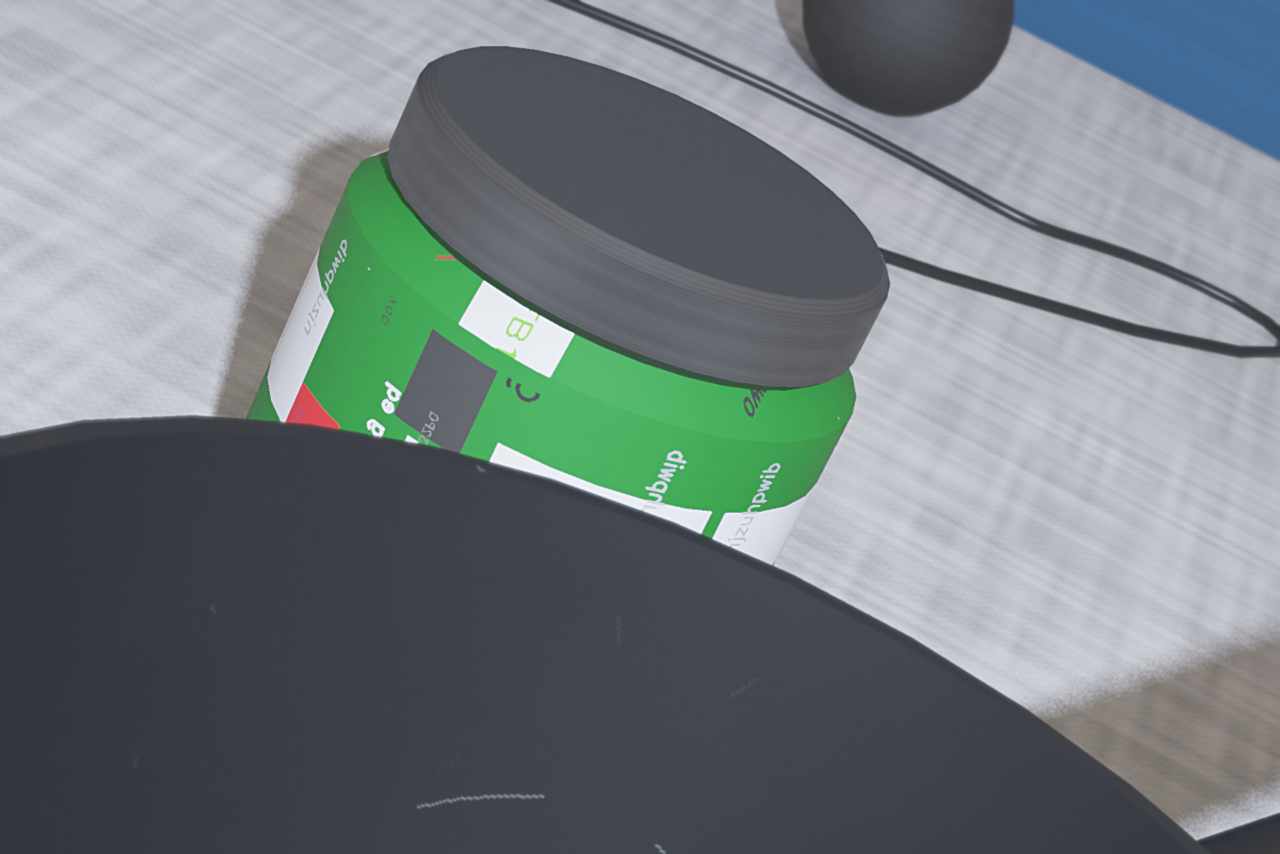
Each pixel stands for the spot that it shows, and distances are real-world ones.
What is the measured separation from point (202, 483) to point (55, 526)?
0.018 meters

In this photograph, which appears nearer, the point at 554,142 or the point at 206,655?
the point at 206,655

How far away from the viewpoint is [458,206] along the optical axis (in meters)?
0.440

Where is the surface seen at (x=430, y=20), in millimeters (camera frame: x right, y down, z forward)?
(-51, -98, 790)

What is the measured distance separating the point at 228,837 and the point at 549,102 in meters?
0.139

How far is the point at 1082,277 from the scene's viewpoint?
833mm

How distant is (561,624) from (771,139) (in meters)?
0.467

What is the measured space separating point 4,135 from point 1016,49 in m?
0.451

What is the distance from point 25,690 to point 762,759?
0.277 ft

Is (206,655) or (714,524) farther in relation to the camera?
(714,524)

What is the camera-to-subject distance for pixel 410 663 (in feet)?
1.200

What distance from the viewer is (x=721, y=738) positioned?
37.2cm

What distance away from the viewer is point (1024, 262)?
0.823 m

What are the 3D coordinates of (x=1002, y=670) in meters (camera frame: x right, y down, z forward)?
(0.067, 0.045, 0.605)

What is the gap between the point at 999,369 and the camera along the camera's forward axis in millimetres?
747

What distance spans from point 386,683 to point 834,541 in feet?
0.872

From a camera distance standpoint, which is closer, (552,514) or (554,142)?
(552,514)

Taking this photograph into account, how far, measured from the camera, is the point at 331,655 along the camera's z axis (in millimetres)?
362

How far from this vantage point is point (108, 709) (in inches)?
13.81

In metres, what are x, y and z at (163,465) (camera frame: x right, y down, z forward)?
(-0.049, 0.004, 0.335)

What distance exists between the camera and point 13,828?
0.352 m
